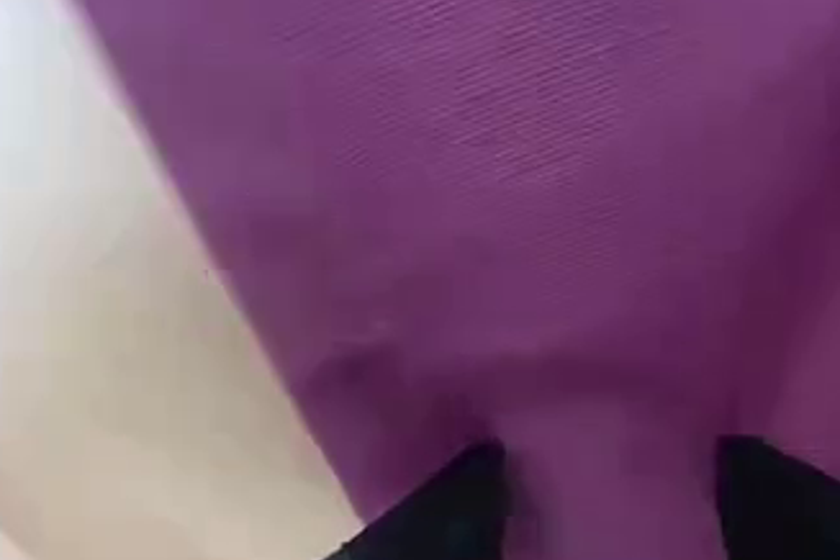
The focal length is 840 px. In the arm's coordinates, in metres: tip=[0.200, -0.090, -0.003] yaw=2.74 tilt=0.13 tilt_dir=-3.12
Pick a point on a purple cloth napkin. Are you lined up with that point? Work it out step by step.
Purple cloth napkin: at (825, 155)
Spot straight below the gripper: (614, 461)
Error right in the picture ≈ 0.025 m
Error up in the picture ≈ 0.040 m
Picture right, in the arm's axes = (cos(yaw), sin(yaw)) = (cos(2.74), sin(2.74)) = (-0.920, 0.391)
Picture up, in the arm's axes = (-sin(yaw), cos(yaw)) = (-0.391, -0.920)
Move = error right × picture right + error up × picture up = 0.025 × (-0.920, 0.391) + 0.040 × (-0.391, -0.920) = (-0.039, -0.027) m
New position = tip + move = (0.200, -0.090) + (-0.039, -0.027) = (0.161, -0.117) m
Length of the move = √((-0.039)² + (-0.027)²) = 0.047 m
Lined up (within 0.02 m)? 0.047 ≥ 0.02, so no
